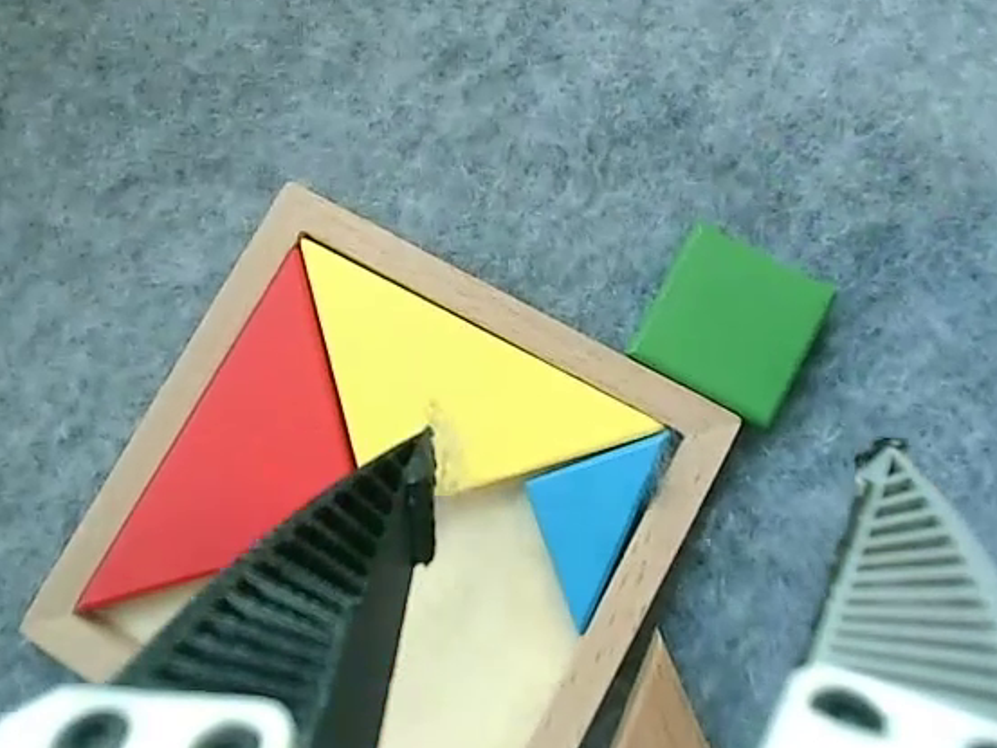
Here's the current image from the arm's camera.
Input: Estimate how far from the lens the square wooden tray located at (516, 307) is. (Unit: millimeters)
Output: About 192 millimeters.
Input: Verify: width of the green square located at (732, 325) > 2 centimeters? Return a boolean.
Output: True
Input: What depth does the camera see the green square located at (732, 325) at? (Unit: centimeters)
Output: About 18.4 centimeters.
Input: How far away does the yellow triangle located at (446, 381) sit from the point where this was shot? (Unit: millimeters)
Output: About 188 millimeters.
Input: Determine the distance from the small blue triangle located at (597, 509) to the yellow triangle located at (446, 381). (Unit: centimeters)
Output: About 4.4 centimeters.
